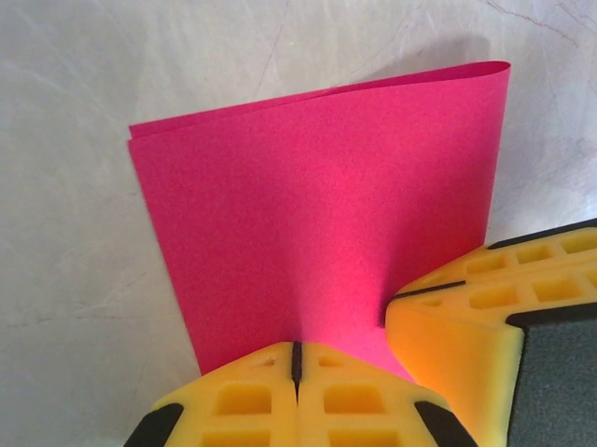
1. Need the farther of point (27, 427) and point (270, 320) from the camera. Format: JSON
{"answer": "point (270, 320)"}
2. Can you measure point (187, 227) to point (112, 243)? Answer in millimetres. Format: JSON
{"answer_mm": 13}
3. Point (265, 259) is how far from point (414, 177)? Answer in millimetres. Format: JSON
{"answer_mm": 44}
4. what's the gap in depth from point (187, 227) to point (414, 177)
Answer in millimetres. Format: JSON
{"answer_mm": 26}
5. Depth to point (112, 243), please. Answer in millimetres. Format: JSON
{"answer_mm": 61}
